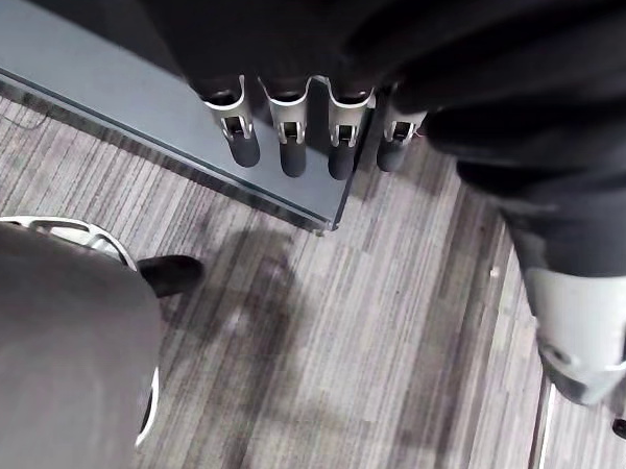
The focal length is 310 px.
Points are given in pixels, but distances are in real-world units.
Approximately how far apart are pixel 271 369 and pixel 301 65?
590 mm

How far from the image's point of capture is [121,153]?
558 millimetres

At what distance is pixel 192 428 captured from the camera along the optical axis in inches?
21.15

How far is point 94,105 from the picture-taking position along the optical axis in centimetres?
44.7

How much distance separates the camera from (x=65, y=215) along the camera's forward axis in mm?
523

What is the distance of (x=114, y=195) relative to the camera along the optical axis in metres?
0.549

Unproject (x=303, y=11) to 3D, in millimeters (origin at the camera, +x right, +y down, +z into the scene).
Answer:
(-2, -43, 64)

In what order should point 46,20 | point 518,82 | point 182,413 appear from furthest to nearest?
point 182,413, point 46,20, point 518,82

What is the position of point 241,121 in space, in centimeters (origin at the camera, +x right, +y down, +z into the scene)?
(-2.9, -4.6, 13.4)

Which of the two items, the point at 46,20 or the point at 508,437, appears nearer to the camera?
the point at 46,20

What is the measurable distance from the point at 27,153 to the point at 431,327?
31.53 inches

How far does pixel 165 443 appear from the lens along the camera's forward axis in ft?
1.720

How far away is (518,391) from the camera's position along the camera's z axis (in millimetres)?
753

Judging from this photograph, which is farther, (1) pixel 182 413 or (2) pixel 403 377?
(2) pixel 403 377

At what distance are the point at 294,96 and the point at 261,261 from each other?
50.1 centimetres

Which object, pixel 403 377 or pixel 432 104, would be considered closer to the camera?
pixel 432 104

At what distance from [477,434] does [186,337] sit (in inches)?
26.70

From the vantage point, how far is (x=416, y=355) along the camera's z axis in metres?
0.678

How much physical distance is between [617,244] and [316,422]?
64.0 centimetres

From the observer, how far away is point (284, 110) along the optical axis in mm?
136

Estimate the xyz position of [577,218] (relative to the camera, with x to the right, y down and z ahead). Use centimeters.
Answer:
(5.7, -0.3, 6.6)

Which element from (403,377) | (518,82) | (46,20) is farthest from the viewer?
(403,377)

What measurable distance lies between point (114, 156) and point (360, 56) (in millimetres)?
598
